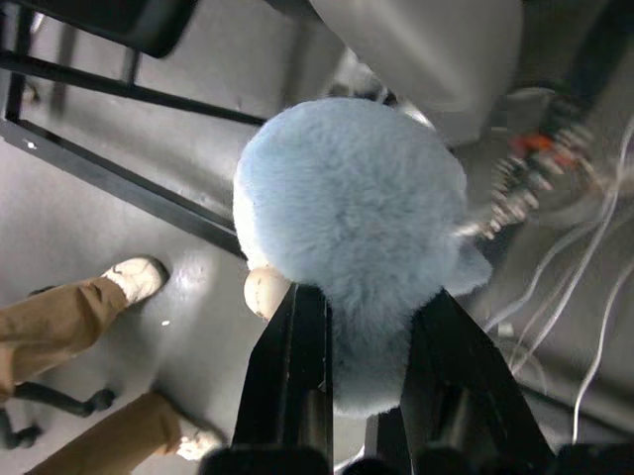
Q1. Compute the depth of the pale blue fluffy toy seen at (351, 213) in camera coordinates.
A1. Close to 0.076 meters.

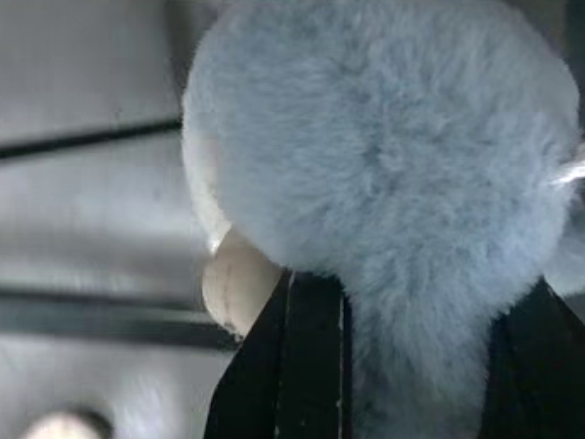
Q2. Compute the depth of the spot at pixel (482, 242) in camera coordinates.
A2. Close to 0.073 meters.

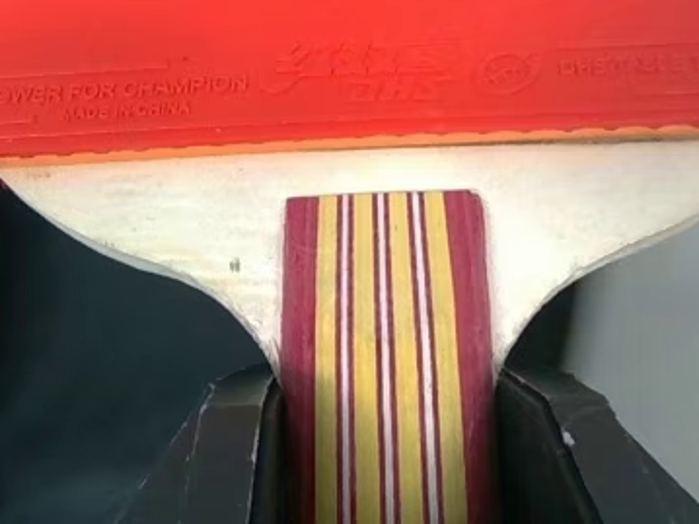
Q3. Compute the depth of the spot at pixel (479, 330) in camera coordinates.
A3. Close to 0.089 meters.

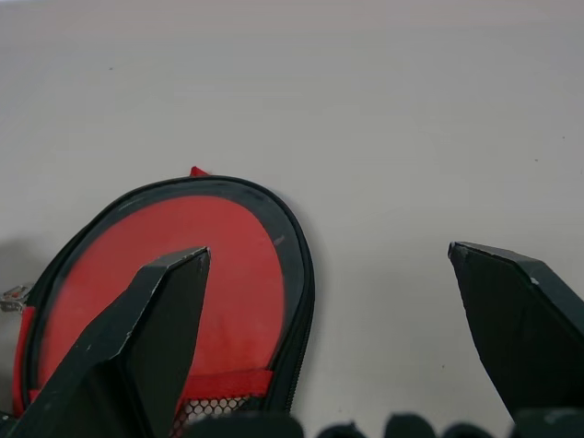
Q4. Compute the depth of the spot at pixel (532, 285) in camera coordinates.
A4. Close to 0.070 meters.

